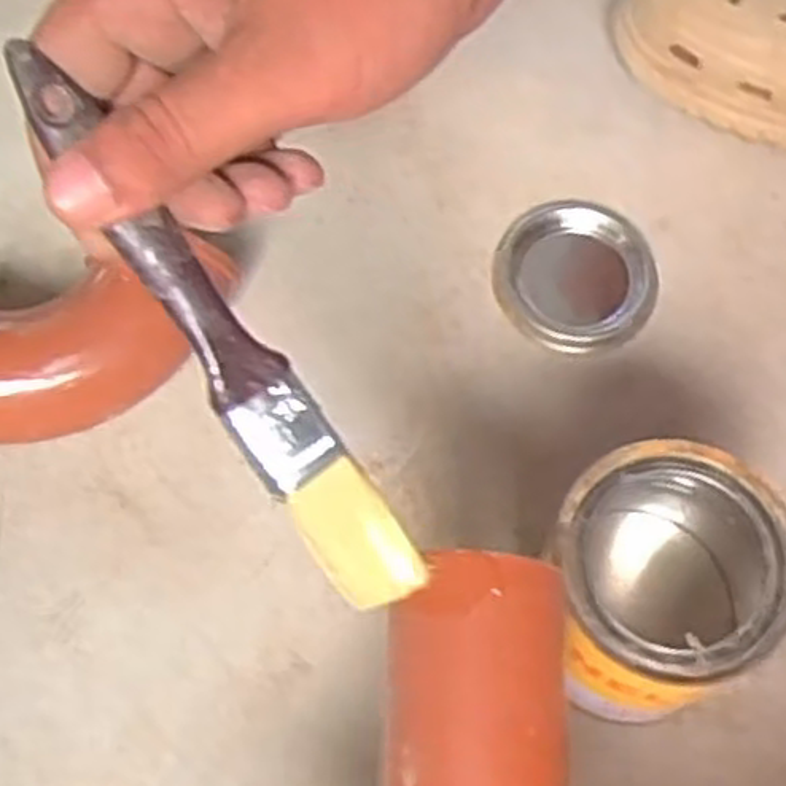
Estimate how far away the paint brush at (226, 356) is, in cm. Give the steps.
Edges: (11, 39), (399, 601)
True size parallel to the image plane ≈ 18.5 cm
Apparent size = √((399 - 11)² + (601 - 39)²) = 683 px
Focal length ≈ 1090 px
Depth = focal length · true size / apparent size = 1090 · 18.5 / 683 = 29.5 cm
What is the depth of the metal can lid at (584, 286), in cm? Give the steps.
Edges: (491, 277), (659, 277)
True size parallel to the image plane ≈ 8.0 cm
Apparent size = 659 - 491 = 168 px
Depth = focal length · true size / apparent size = 1090 · 8.0 / 168 = 51.9 cm
